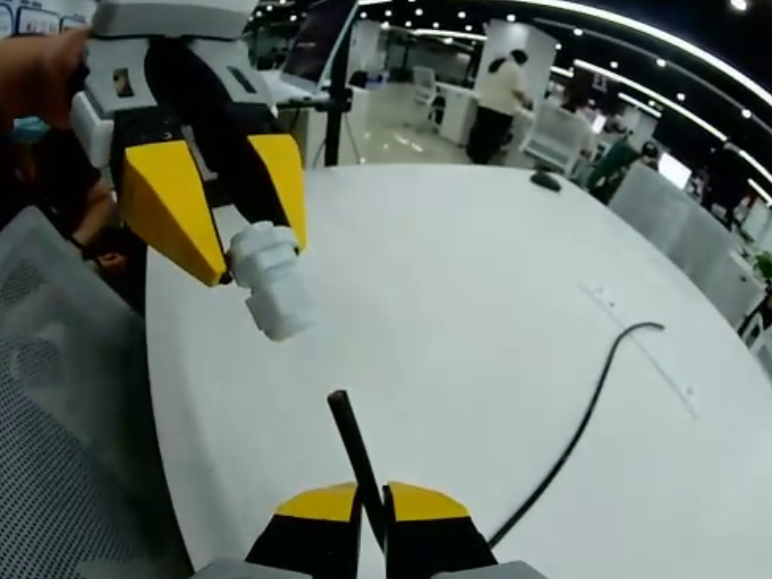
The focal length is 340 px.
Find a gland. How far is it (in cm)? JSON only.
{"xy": [274, 282], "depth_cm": 8.8}
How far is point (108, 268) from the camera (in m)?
0.519
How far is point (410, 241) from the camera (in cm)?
45.2
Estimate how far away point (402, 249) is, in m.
0.435
